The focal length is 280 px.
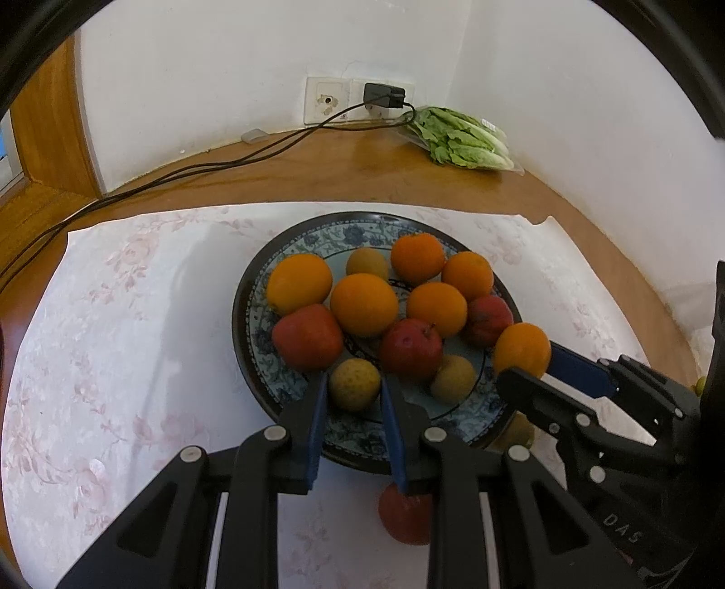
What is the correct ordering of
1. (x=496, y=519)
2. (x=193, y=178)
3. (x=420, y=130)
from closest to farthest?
(x=496, y=519) → (x=193, y=178) → (x=420, y=130)

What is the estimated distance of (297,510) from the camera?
9.8 cm

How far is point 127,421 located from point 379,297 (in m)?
0.149

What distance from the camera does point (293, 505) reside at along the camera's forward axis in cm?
9.9

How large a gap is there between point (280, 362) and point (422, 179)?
0.967 feet

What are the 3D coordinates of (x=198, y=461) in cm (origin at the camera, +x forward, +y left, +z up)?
(6.2, 4.3, -4.3)

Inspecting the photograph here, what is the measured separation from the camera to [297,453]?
0.072 metres

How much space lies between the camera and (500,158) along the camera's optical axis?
1.185ft

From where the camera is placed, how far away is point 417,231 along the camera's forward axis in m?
0.203

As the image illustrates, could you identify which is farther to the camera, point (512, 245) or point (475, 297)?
point (512, 245)

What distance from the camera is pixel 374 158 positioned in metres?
0.337

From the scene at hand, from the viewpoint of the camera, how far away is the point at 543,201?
0.383m

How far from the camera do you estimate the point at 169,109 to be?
23.1 centimetres

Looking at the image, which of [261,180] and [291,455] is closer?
[291,455]

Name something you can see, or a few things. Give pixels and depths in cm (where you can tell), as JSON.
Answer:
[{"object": "wooden table", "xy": [340, 172], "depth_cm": 29.8}, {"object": "white floral cloth", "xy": [113, 362]}, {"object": "blue patterned plate", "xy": [254, 335], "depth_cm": 13.4}, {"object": "black cable", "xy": [181, 172]}, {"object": "small yellow-brown fruit", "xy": [355, 384], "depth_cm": 11.2}, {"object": "red fruit", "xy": [405, 517], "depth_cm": 8.5}]

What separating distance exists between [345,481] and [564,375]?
0.428 feet

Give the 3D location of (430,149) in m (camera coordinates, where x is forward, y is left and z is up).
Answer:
(0.367, -0.123, 0.247)

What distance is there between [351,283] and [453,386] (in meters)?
0.070
